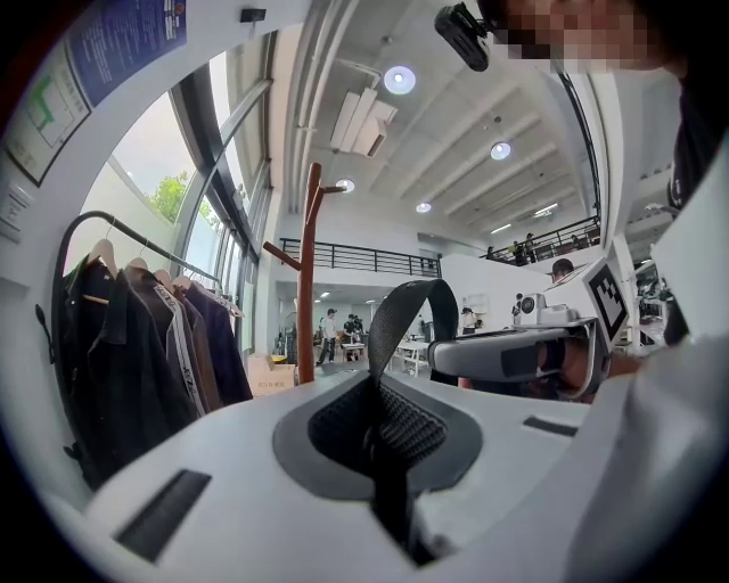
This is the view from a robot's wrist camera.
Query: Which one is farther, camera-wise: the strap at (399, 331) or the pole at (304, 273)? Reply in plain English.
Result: The pole, I'd say.
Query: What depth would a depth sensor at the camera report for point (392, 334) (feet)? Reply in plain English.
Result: The camera is 0.3 ft from point (392, 334).
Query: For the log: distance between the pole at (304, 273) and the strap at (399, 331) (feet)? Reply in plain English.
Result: Around 1.0 ft, point to point.
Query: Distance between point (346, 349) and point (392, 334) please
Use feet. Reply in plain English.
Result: My estimate is 16.5 ft.
